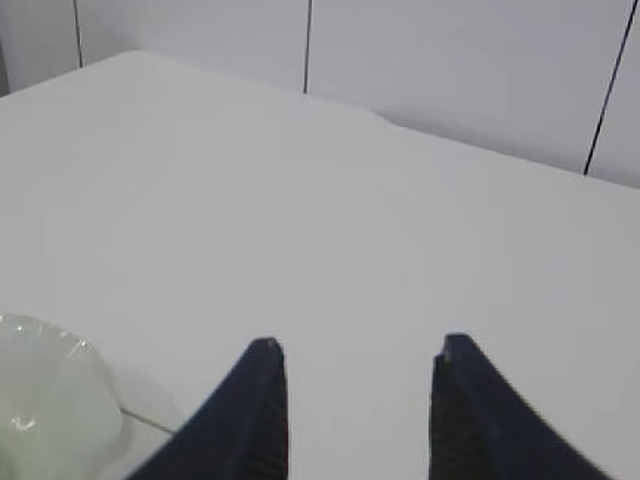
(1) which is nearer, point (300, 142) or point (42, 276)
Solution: Point (42, 276) is closest.
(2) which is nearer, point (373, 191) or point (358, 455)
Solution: Point (358, 455) is closest.
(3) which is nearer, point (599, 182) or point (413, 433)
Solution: Point (413, 433) is closest.
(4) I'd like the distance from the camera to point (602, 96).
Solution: 826 millimeters from the camera.
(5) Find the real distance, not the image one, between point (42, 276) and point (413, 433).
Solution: Around 348 millimeters, point to point.
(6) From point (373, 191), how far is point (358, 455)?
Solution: ~370 millimeters
